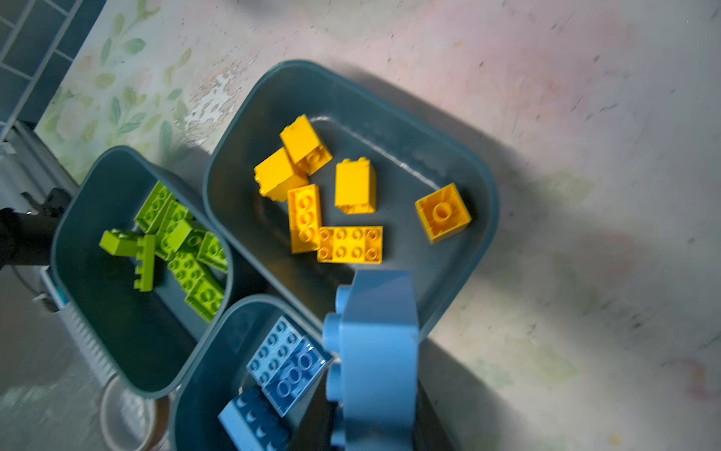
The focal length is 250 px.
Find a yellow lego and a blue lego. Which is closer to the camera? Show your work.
Yellow lego: at (441, 210), depth ≈ 20.9 cm
Blue lego: at (371, 327), depth ≈ 6.4 cm
Depths: 6.4 < 20.9
Closer to the camera: blue lego
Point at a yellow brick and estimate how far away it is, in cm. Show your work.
Pixel: (279, 176)
Edges: (260, 191), (294, 165)
Apparent size = √((294 - 260)² + (191 - 165)²) = 43 px
Physical size ≈ 4.5 cm
Distance = focal length · physical size / apparent size = 250 · 4.5 / 43 = 26.2 cm
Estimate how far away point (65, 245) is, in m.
0.298
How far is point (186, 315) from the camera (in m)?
0.308
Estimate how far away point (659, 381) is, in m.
0.187
